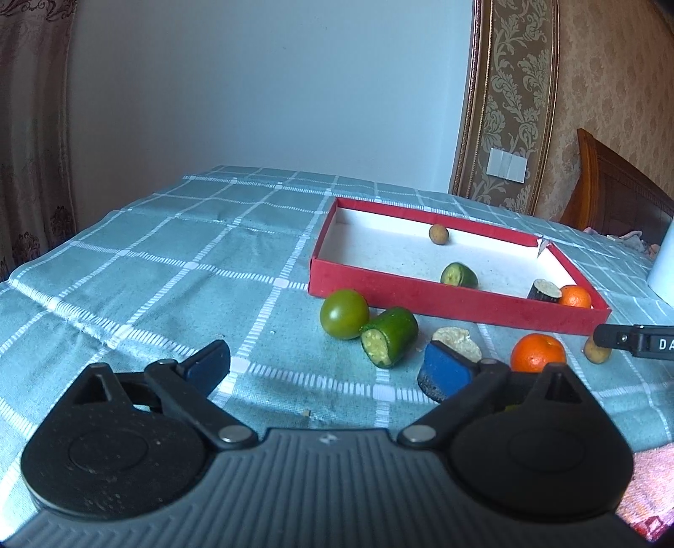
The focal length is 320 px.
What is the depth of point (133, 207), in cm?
39.8
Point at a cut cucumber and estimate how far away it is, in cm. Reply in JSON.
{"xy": [387, 335], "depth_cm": 17.9}
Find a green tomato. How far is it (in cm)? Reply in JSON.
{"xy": [345, 312], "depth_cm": 20.0}
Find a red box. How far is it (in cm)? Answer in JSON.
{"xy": [375, 250], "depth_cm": 34.3}
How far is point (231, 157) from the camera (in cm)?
83.2
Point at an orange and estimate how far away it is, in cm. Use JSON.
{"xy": [534, 350], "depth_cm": 17.4}
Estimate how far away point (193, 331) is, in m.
0.20
